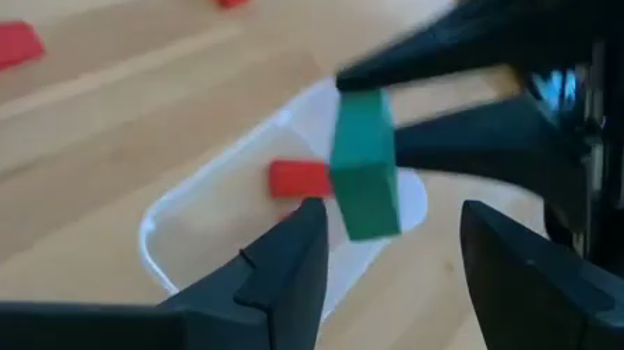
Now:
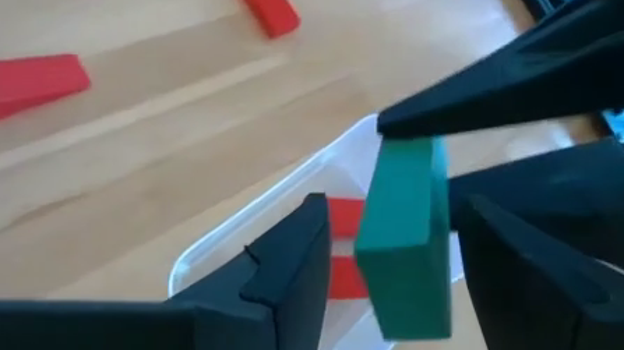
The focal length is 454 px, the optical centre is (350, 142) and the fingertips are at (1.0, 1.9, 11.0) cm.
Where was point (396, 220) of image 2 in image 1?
[359, 148]
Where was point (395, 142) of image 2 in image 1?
[351, 93]
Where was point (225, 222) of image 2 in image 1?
[189, 179]
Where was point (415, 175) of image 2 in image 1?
[369, 118]
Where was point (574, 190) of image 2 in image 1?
[496, 133]
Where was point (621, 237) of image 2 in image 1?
[531, 166]
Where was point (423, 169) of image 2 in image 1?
[375, 114]
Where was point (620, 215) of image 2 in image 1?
[530, 150]
